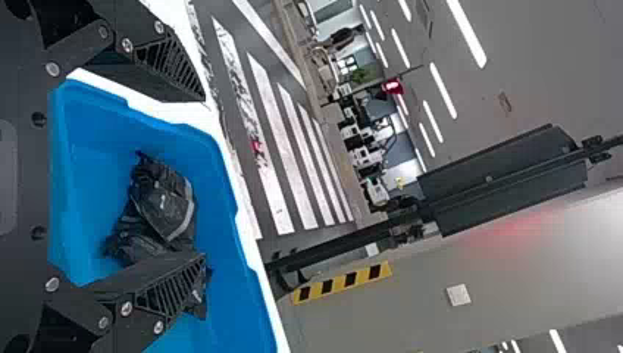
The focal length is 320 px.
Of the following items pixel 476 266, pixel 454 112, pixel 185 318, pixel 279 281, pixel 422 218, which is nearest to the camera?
pixel 185 318

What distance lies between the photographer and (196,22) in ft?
8.956

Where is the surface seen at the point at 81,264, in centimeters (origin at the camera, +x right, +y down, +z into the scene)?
(-17.2, 6.5, 23.1)

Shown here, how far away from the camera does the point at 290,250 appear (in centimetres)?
281.8

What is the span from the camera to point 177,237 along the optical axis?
0.370 meters

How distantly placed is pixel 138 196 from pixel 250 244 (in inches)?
11.26

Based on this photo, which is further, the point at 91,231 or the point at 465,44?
the point at 465,44

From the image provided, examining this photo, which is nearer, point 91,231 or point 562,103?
point 91,231

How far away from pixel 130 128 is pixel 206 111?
0.314m

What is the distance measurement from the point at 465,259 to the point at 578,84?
1.843 m

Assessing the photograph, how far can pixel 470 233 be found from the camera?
87.38 inches

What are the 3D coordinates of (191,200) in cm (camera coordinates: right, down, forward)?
(-15.9, 3.3, 40.6)

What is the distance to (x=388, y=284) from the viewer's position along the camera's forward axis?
7.486 ft

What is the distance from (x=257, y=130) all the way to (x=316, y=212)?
1.463m

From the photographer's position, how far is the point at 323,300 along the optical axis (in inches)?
94.16

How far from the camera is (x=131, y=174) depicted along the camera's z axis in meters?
0.389

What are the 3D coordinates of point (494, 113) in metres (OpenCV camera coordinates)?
(2.519, -0.865, 4.493)

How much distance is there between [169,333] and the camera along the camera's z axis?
36.5 centimetres

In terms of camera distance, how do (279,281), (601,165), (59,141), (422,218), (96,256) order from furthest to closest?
(601,165) > (279,281) > (422,218) > (96,256) > (59,141)

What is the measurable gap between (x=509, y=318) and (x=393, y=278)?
0.763 m

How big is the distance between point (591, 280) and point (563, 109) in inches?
67.58

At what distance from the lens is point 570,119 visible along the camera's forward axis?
289.6 cm

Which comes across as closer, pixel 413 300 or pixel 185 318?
pixel 185 318
